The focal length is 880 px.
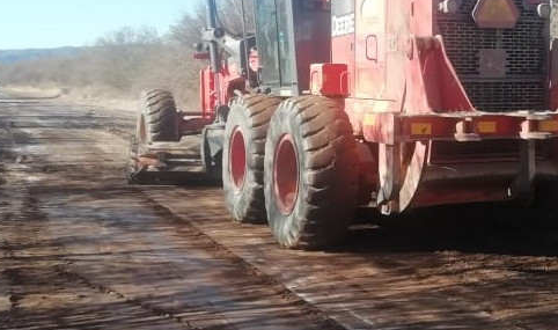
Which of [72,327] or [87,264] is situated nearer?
[72,327]

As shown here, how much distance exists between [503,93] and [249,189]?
9.16 feet

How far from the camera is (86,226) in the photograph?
31.1 ft

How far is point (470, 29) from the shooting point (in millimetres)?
7767

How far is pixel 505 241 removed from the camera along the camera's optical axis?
328 inches

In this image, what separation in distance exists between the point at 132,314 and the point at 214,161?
19.9ft

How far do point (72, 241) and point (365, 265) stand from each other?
300 cm

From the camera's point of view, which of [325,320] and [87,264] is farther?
[87,264]

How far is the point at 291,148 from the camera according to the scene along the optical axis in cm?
830

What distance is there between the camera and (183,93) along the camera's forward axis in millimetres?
41805

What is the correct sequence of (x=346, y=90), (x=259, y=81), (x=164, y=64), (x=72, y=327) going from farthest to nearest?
(x=164, y=64)
(x=259, y=81)
(x=346, y=90)
(x=72, y=327)

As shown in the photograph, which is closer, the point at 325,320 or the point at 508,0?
the point at 325,320

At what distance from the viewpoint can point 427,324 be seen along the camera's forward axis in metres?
5.62

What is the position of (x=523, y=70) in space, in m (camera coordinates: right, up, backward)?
(2.24, 0.87, -8.03)

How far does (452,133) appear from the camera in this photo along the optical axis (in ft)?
22.6

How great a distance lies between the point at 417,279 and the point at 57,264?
3036mm

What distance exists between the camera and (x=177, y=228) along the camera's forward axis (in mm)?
9311

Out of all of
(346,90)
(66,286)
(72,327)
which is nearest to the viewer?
(72,327)

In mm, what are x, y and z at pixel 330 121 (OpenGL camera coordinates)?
(449, 383, -7673)

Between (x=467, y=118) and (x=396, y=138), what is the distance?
1.86 feet

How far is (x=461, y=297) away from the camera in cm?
630

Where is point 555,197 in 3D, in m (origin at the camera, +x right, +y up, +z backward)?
(2.66, -0.31, -8.46)

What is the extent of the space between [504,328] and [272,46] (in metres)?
5.61
